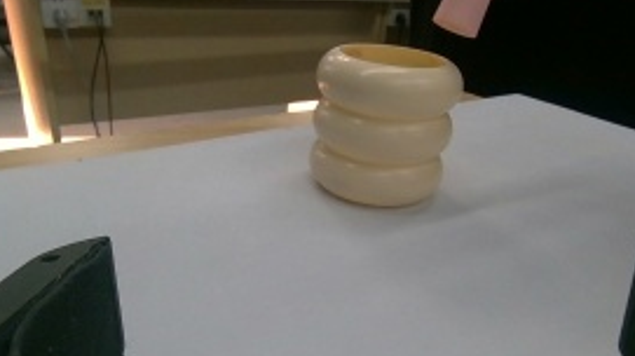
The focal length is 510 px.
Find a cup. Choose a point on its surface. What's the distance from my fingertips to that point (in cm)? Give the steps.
Where the fingertips would meet: at (361, 255), depth ≈ 11.2 cm
Cup: at (385, 125), depth ≈ 34.2 cm
Ahead = object depth - fingertip depth = 34.2 - 11.2 = 23.0 cm
Right of the fingertips ≈ 3.7 cm
Down from the fingertips ≈ -8.3 cm
Total distance = √(ahead² + right² + down²) = √(23.0² + 3.7² + (-8.3)²) = 24.7 cm
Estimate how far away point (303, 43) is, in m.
1.739
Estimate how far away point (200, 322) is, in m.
0.249
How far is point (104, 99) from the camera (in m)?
1.498
